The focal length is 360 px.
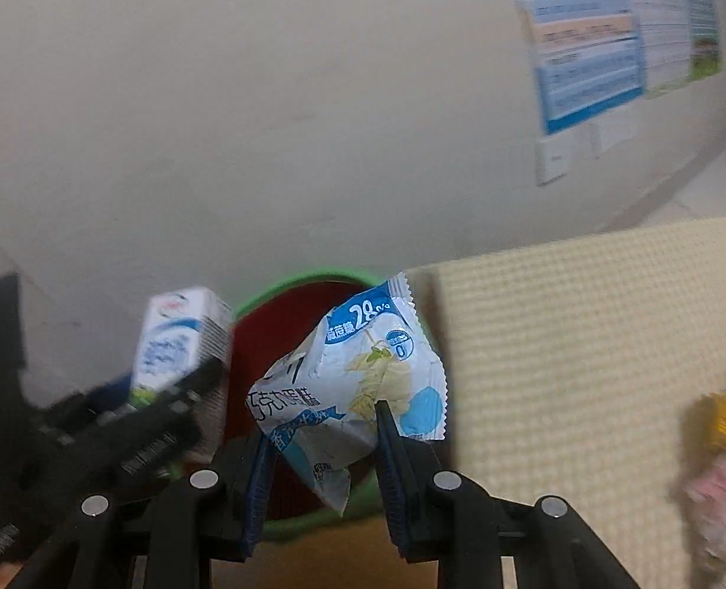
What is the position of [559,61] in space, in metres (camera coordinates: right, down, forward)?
(0.338, -0.394, 0.448)

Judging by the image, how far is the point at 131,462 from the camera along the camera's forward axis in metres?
0.109

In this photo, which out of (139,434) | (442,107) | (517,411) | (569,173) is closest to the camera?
(139,434)

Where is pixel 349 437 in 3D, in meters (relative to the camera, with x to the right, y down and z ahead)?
(-0.003, 0.042, 0.101)

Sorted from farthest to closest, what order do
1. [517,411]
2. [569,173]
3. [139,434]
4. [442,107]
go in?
[569,173], [442,107], [517,411], [139,434]

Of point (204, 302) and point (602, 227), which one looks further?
point (602, 227)

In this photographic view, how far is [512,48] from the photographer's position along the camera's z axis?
0.415 metres

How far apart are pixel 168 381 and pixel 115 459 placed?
0.290 ft

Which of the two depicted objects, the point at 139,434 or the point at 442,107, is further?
the point at 442,107

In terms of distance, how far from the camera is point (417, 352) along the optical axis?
0.371 feet

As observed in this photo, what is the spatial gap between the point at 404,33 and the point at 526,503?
1.592 ft

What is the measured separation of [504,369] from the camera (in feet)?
0.832

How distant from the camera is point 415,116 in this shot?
43.9 centimetres

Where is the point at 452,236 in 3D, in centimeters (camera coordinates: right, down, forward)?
(15.2, -9.9, 59.5)

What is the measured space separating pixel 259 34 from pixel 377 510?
1.467ft

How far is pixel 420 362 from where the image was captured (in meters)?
0.113

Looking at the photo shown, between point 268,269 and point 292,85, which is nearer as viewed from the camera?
point 292,85

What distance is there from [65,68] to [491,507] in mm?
473

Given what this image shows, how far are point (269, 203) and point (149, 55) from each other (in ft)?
0.794

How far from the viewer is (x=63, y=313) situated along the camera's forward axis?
1.276 ft

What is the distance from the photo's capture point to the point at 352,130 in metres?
0.422

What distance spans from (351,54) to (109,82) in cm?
27.2

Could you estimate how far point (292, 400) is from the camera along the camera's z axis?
0.337ft
